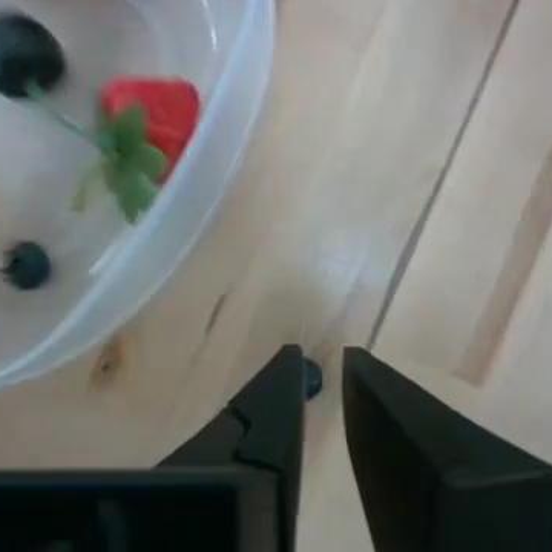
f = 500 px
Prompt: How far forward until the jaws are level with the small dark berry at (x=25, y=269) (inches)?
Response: 3.3 in

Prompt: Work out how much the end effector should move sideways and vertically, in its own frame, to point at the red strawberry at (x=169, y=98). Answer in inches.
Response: Left: 1.9 in, up: 2.2 in

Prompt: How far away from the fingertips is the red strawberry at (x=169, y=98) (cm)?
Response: 11.7 cm

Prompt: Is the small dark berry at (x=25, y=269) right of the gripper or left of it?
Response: Left

